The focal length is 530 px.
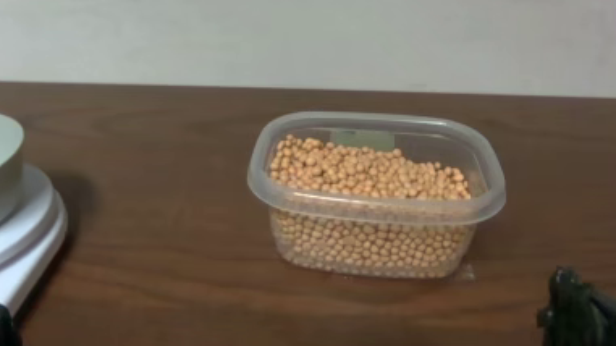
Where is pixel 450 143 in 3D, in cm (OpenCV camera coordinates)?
(10.2, -2.2, 39.0)

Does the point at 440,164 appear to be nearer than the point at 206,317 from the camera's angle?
No

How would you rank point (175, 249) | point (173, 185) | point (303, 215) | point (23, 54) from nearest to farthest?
point (303, 215) < point (175, 249) < point (173, 185) < point (23, 54)

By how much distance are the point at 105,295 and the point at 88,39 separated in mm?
379

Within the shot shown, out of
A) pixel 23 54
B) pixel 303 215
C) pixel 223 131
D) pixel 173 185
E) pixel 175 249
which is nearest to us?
pixel 303 215

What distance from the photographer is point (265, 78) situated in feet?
2.029

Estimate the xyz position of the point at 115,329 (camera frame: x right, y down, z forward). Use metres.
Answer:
(-0.117, 0.095, 0.314)

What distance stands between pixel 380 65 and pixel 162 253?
0.350 metres

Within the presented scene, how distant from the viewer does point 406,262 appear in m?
0.341

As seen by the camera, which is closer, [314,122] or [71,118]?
[314,122]

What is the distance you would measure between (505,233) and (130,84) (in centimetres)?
45.5

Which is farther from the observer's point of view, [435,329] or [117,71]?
[117,71]

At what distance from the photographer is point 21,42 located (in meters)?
0.604

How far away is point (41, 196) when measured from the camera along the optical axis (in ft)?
1.190

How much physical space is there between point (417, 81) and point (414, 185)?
28.0cm

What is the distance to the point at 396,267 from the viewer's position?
0.345 meters

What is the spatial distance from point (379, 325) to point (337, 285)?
0.132 ft

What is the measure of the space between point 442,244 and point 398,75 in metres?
0.326

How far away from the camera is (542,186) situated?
461 millimetres

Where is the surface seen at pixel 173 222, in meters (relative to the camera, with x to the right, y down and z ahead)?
(-0.105, 0.038, 0.404)

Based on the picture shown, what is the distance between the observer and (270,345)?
309 mm

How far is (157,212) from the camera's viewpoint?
0.413 metres

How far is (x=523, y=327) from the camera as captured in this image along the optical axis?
328 millimetres
